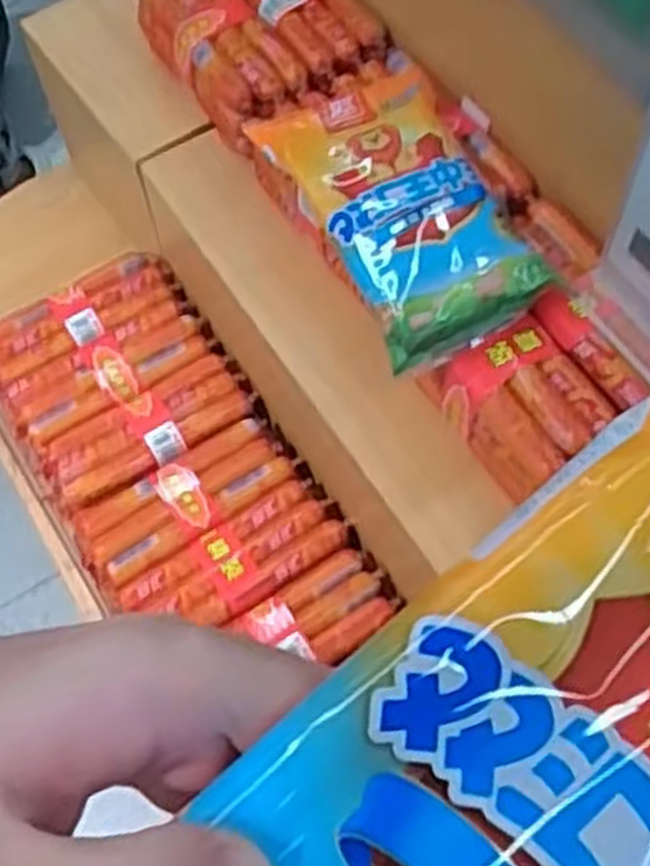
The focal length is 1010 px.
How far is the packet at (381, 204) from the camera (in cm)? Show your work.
Edges: (329, 98), (480, 339)
Actual span ~ 17.5 cm
Span in pixels = sqrt((480 - 329)**2 + (339 - 98)**2) = 284 px
Depth = focal length * actual span / span in pixels = 1010 * 17.5 / 284 = 62.2 cm
